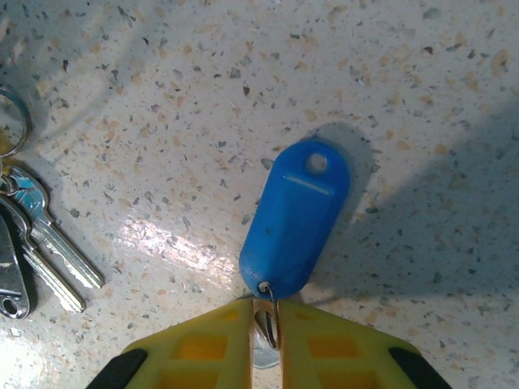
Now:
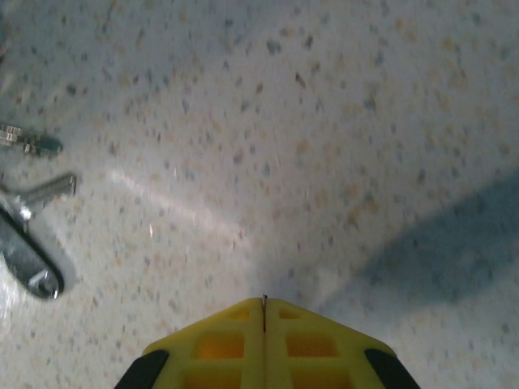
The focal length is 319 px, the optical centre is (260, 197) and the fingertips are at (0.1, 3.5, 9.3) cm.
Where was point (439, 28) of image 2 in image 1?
[430, 135]
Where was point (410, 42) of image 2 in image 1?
[403, 149]
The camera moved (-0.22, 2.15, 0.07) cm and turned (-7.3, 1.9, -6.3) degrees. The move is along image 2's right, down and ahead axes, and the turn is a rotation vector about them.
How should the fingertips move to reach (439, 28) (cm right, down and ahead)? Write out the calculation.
Match in image 1: (430, 135)
Lens distortion: small
Corrected for the turn = (430, 135) rotated by (7.3, -1.9, 6.3) degrees = (429, 112)
Parallax in y = 112 - 28 = 84 px
Pixels from centre = 112 - 197 = -85 px
Depth = (focal length * move down - pixels from centre * move ahead) / parallax = (319 * 2.15 - (-85) * 0.07) / 84 = (685.85 - (-5.95)) / 84 = 691.8 / 84 = 8.2 cm
Right of the camera = (x - centre x) * depth / focal length = (439 - 260) * 8.2 / 319 = 4.6 cm
Down from the camera = (y - centre y) * depth / focal length = (28 - 197) * 8.2 / 319 = -4.3 cm
Offset = (right, down, depth) - fingertips = (4.6, -4.3, 8.2) - (0.1, 3.5, 9.3) = (4.5, -7.8, -1.1) cm
Between the fingers? no
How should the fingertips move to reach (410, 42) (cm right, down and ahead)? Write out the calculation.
Match in image 1: (403, 149)
Lens distortion: small
Corrected for the turn = (403, 149) rotated by (7.3, -1.9, 6.3) degrees = (400, 123)
Parallax in y = 123 - 42 = 81 px
Pixels from centre = 123 - 197 = -74 px
Depth = (focal length * move down - pixels from centre * move ahead) / parallax = (319 * 2.15 - (-74) * 0.07) / 81 = (685.85 - (-5.18)) / 81 = 691.03 / 81 = 8.5 cm
Right of the camera = (x - centre x) * depth / focal length = (410 - 260) * 8.5 / 319 = 4.0 cm
Down from the camera = (y - centre y) * depth / focal length = (42 - 197) * 8.5 / 319 = -4.1 cm
Offset = (right, down, depth) - fingertips = (4.0, -4.1, 8.5) - (0.1, 3.5, 9.3) = (3.9, -7.6, -0.8) cm
Between the fingers? no
